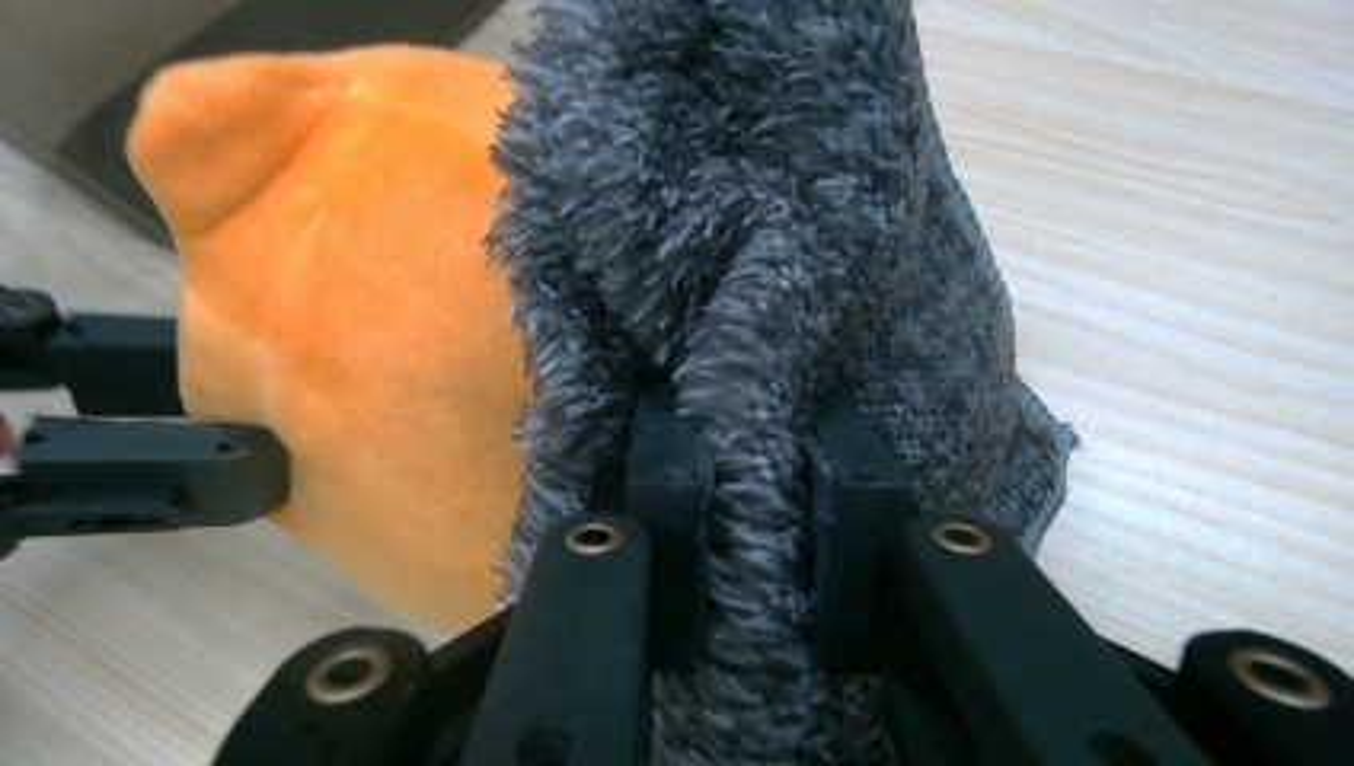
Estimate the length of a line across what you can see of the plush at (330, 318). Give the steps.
True size ≈ 9.8 cm
Edge pixels: (313, 56), (347, 575)
Size in pixels = √((347 - 313)² + (575 - 56)²) = 520 px
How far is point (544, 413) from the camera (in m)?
0.09
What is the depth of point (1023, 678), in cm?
5.1
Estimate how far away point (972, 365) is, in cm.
10.6
